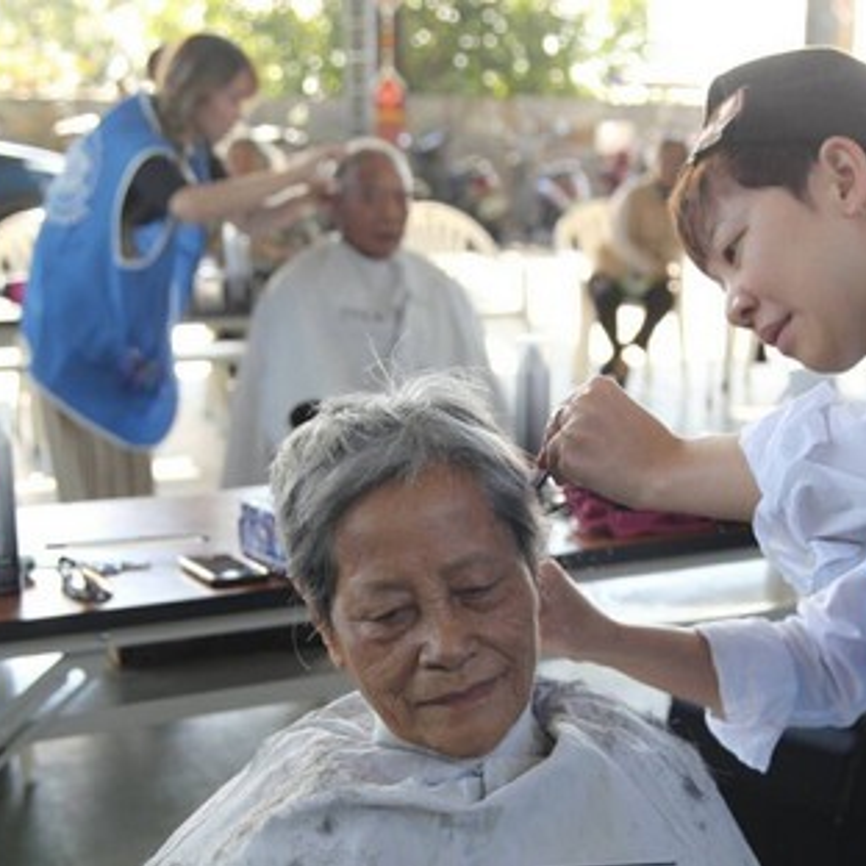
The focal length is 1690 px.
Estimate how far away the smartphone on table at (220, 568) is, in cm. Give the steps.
Edges: (181, 570), (272, 570)
Actual size ≈ 13.5 cm
Size in the image = 272 - 181 = 91 px
Distance from the camera = focal length × actual size / size in the image = 1690 × 13.5 / 91 = 250.7 cm
